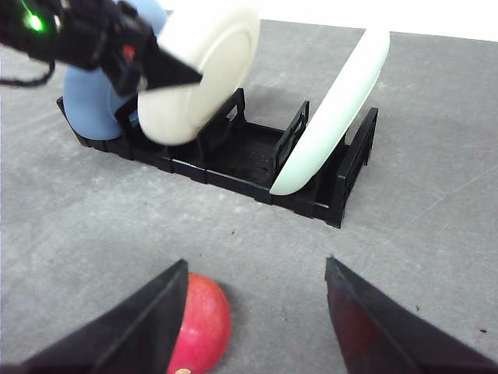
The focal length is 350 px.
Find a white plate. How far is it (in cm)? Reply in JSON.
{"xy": [345, 99], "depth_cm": 26.8}
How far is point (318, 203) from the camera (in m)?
0.378
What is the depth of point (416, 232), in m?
0.367
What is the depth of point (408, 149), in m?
0.449
